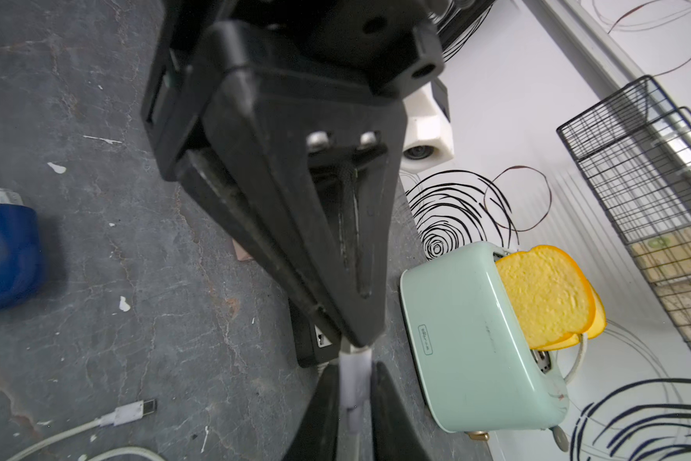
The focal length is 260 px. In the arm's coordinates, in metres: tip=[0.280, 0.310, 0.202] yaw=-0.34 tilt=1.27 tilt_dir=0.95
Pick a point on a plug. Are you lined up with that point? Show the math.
Plug: pixel (355, 394)
Spot straight below the gripper: (195, 420)
Offset right in the image ≈ -0.004 m
Offset up in the image ≈ -0.006 m, after correcting for the viewing angle (in raw pixels, the point is above the landing spot)
Image right, in the arm's axes = (cos(yaw), sin(yaw)) = (cos(-0.34), sin(-0.34)) = (0.943, -0.333)
Image up, in the arm's axes = (-sin(yaw), cos(yaw)) = (0.333, 0.943)
Move = offset right × image right + offset up × image up = -0.004 × (0.943, -0.333) + (-0.006) × (0.333, 0.943) = (-0.006, -0.004) m
Goal = tip + move = (0.280, 0.310) + (-0.006, -0.004) = (0.274, 0.306) m
Distance to move = √((-0.006)² + (-0.004)²) = 0.007 m
Lined up (within 0.02 m)? 0.007 < 0.02, so yes
